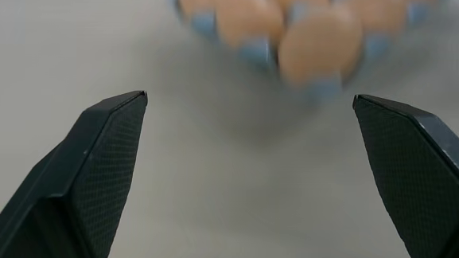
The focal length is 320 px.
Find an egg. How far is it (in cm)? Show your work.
Position in the image: (321, 46)
Edge pixels: (278, 54), (363, 36)
Span in the image = √((363 - 278)² + (54 - 36)²) = 87 px
Physical span ≈ 4.6 cm
Depth = focal length × physical span / span in the image = 320 × 4.6 / 87 = 16.9 cm
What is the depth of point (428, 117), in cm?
7.3
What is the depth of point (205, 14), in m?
0.205
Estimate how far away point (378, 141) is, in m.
0.087
